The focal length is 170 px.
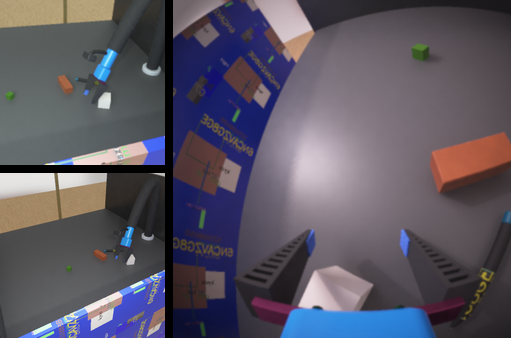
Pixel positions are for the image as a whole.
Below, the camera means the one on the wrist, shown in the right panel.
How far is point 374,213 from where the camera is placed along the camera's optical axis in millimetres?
176

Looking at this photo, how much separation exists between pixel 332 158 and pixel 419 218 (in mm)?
130

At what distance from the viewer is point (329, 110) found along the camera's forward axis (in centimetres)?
26.9

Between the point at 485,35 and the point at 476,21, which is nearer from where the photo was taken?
the point at 485,35

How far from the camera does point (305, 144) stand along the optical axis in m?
0.257

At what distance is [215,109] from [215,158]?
0.129 metres

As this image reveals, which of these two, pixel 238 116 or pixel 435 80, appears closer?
pixel 435 80

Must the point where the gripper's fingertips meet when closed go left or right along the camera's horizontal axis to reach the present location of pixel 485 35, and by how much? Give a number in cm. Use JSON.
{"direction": "right", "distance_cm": 32.3}

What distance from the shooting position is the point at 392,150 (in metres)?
0.197

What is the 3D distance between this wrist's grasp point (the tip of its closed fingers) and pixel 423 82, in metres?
0.241

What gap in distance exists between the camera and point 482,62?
19.5 centimetres

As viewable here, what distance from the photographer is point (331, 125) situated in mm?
253

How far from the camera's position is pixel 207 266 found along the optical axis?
0.286m

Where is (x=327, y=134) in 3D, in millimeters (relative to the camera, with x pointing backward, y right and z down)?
(-248, -22, -51)

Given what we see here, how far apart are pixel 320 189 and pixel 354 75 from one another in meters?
0.219

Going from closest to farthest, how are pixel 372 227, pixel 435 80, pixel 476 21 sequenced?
pixel 372 227
pixel 435 80
pixel 476 21

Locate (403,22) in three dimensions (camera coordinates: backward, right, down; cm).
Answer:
(-34.2, 16.2, -42.1)

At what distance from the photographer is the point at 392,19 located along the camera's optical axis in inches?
14.70

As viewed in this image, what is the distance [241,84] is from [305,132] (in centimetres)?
37.0

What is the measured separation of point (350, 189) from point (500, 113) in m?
0.232

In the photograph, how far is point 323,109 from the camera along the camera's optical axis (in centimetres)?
27.6

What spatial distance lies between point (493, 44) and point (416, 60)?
22.1 cm

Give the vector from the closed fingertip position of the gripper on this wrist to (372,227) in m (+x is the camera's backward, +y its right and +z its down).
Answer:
(-0.024, 0.018, -0.002)

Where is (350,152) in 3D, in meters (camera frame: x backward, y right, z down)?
(-0.219, 0.011, -0.021)

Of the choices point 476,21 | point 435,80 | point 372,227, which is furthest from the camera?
point 476,21
